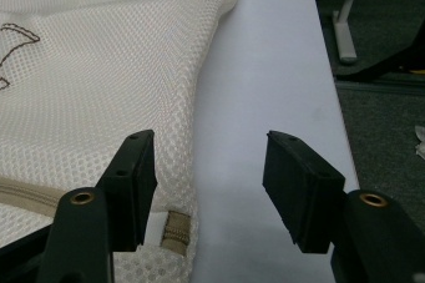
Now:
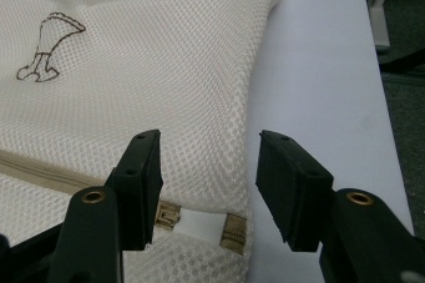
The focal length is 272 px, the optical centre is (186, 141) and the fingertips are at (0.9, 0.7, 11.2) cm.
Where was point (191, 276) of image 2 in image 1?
[124, 281]
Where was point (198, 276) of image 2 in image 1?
[133, 281]
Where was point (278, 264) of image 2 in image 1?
[228, 264]
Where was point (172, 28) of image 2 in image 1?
[125, 33]
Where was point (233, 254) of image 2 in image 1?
[173, 255]
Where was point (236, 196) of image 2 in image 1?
[177, 192]
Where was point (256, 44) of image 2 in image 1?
[202, 40]
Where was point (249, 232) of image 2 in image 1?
[194, 230]
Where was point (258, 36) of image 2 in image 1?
[205, 34]
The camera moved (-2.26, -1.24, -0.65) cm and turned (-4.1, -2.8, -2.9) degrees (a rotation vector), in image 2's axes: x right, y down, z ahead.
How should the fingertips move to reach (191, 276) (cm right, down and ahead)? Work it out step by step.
In image 1: (124, 281)
Lens distortion: small
Corrected for the turn = (124, 281) rotated by (4.1, 2.8, 2.9) degrees = (133, 253)
Parallax in x = 133 - 191 = -58 px
Pixels from centre = 133 - 186 = -53 px
Depth = (focal length · move right - pixels from centre · move ahead) / parallax = (272 · (-2.26) - (-53) · (-0.65)) / (-58) = (-614.72 - 34.45) / (-58) = -649.17 / (-58) = 11.2 cm
Right of the camera = (x - centre x) · depth / focal length = (191 - 186) · 11.2 / 272 = 0.2 cm
Down from the camera = (y - centre y) · depth / focal length = (276 - 141) · 11.2 / 272 = 5.6 cm
Offset = (right, down, depth) - fingertips = (0.2, 5.6, 11.2) - (0.9, 0.7, 11.2) = (-0.7, 4.9, 0.0) cm
Would the fingertips close on that exact spot? no
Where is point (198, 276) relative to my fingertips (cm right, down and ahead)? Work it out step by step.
In image 1: (133, 281)
Lens distortion: small
Corrected for the turn = (133, 281) rotated by (4.1, 2.8, 2.9) degrees = (142, 254)
Parallax in x = 142 - 198 = -56 px
Pixels from centre = 142 - 186 = -44 px
Depth = (focal length · move right - pixels from centre · move ahead) / parallax = (272 · (-2.26) - (-44) · (-0.65)) / (-56) = (-614.72 - 28.6) / (-56) = -643.32 / (-56) = 11.5 cm
Right of the camera = (x - centre x) · depth / focal length = (198 - 186) · 11.5 / 272 = 0.5 cm
Down from the camera = (y - centre y) · depth / focal length = (276 - 141) · 11.5 / 272 = 5.7 cm
Offset = (right, down, depth) - fingertips = (0.5, 5.7, 11.5) - (0.9, 0.7, 11.2) = (-0.4, 5.0, 0.3) cm
Would the fingertips close on that exact spot? no
